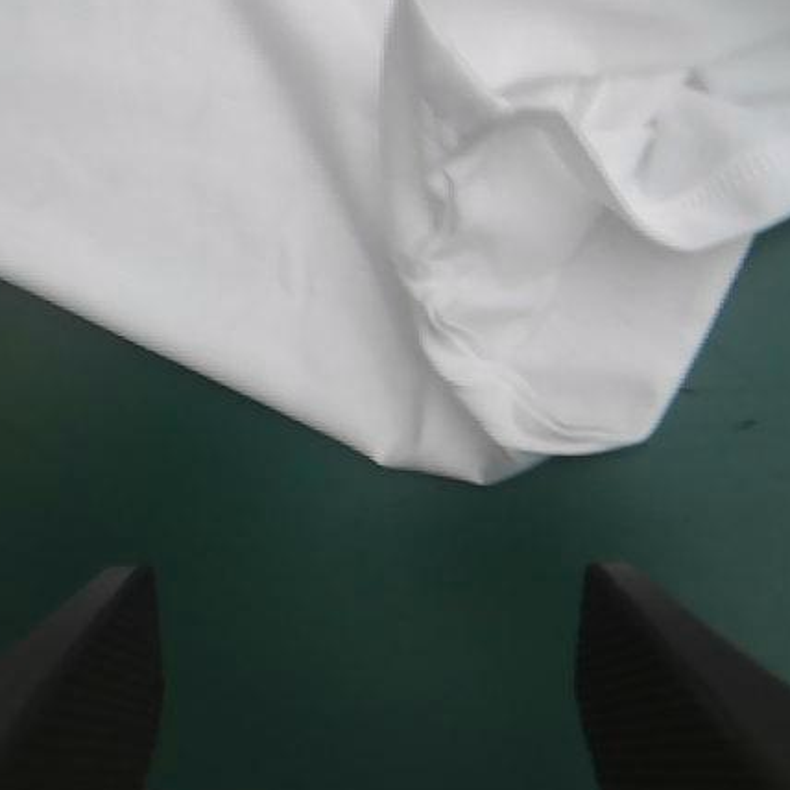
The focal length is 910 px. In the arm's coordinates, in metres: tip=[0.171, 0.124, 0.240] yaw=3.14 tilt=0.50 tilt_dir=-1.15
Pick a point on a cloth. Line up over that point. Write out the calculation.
Cloth: at (447, 222)
Going straight down, the gripper lands at: (469, 544)
Offset right in the picture ≈ -0.006 m
Offset up in the picture ≈ 0.098 m
Picture right, in the arm's axes = (cos(yaw), sin(yaw)) = (cos(3.14), sin(3.14)) = (-1.000, 0.002)
Picture up, in the arm's axes = (-sin(yaw), cos(yaw)) = (-0.002, -1.000)
Move = offset right × picture right + offset up × picture up = -0.006 × (-1.000, 0.002) + 0.098 × (-0.002, -1.000) = (0.006, -0.098) m
Goal = tip + move = (0.171, 0.124) + (0.006, -0.098) = (0.177, 0.026) m
Distance to move = √(0.006² + (-0.098)²) = 0.098 m
Lined up already (within 0.02 m)? 0.098 ≥ 0.02, so no
